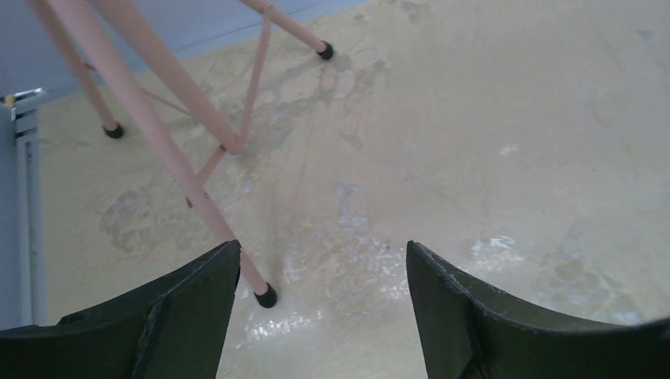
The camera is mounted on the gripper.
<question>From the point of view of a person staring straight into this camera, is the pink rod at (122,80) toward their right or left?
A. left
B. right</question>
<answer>B</answer>
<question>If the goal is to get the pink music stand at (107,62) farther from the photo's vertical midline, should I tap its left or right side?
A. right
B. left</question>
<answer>A</answer>
